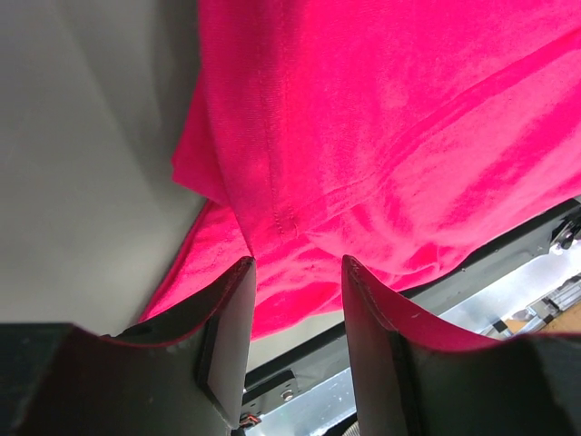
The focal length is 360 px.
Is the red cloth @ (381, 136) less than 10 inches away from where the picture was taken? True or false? True.
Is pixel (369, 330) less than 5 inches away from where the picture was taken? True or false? True.
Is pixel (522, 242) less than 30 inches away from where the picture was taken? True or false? True.
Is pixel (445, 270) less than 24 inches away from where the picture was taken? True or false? True.
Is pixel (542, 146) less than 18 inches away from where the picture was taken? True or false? True.
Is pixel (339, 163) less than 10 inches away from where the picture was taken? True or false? True.
